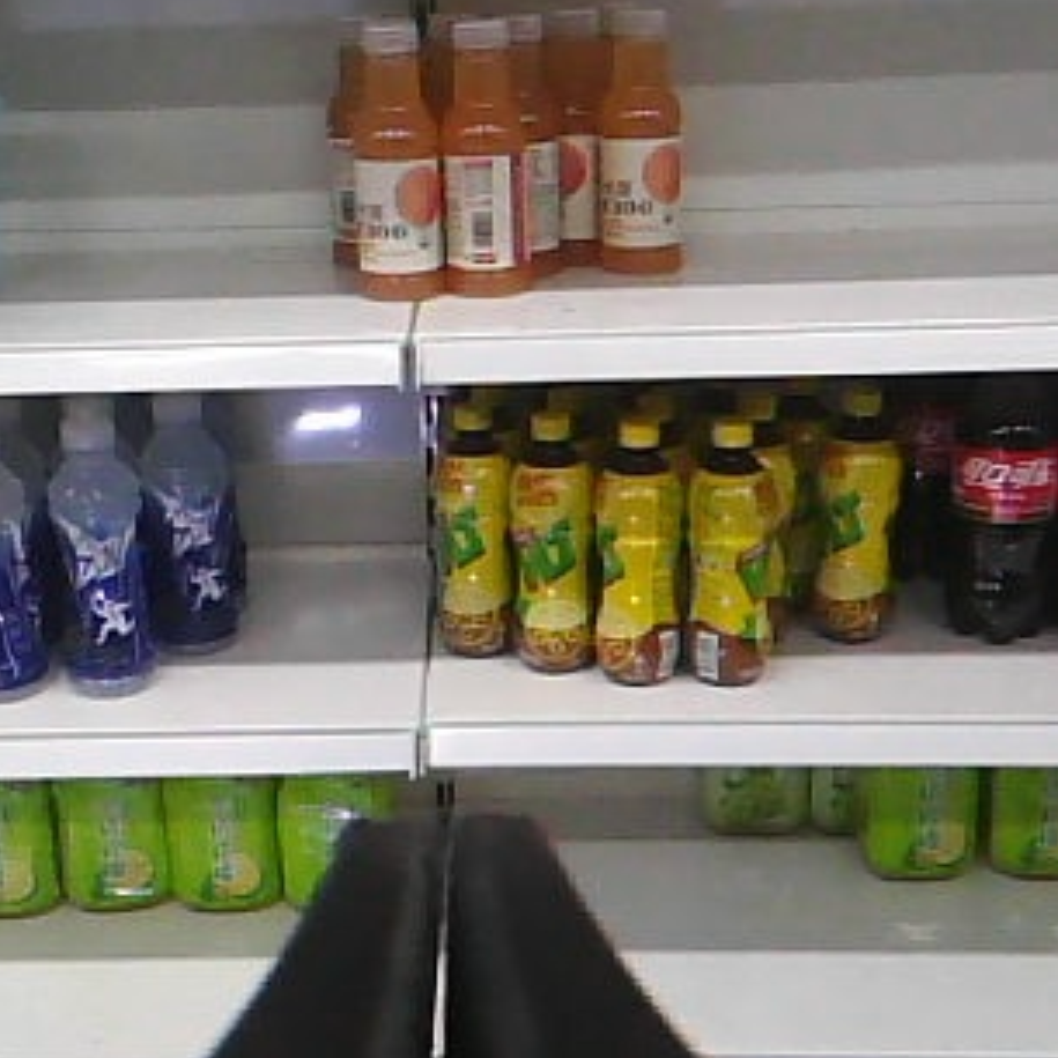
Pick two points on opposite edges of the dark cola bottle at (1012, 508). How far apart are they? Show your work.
Physical size ≈ 7.5 cm
Endpoints: (953, 504), (1053, 511)
Apparent size = √((1053 − 953)² + (511 − 504)²) = 100 px
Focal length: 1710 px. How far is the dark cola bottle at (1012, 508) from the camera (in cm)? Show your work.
Distance = focal length × physical size ÷ apparent size = 1710 × 7.5 ÷ 100 = 128.2 cm
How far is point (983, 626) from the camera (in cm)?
136.3
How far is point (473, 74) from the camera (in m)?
1.236
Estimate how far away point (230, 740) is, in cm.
127.7
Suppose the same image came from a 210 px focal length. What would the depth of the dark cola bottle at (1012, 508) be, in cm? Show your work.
Distance = focal length × physical size ÷ apparent size = 210 × 7.5 ÷ 100 = 15.8 cm
